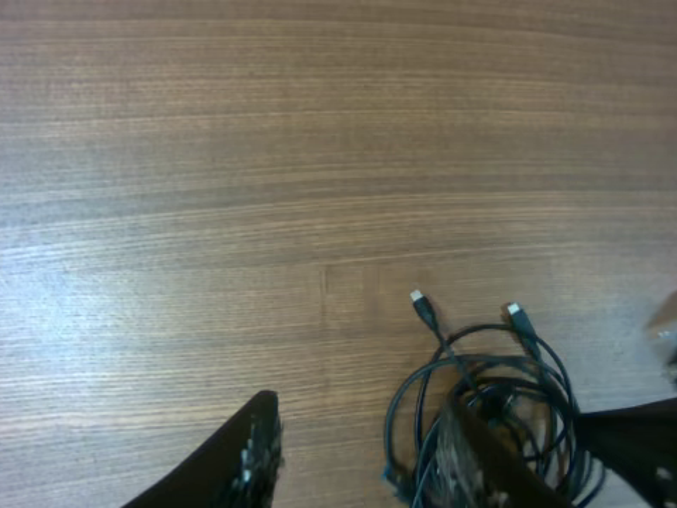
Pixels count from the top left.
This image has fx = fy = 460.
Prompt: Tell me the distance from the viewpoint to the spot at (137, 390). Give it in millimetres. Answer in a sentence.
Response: The camera sees the spot at (137, 390) at a depth of 291mm.

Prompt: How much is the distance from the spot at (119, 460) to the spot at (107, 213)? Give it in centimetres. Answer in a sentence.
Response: The spot at (119, 460) and the spot at (107, 213) sit about 15.5cm from each other.

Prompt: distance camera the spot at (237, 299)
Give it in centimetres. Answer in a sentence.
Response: The distance between the lens and the spot at (237, 299) is 30.7cm.

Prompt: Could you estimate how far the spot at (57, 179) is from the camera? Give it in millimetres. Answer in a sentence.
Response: Relative to the camera, the spot at (57, 179) sits at a depth of 306mm.

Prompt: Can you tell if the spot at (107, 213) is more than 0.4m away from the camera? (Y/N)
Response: N

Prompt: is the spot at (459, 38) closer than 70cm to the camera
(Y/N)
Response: Y

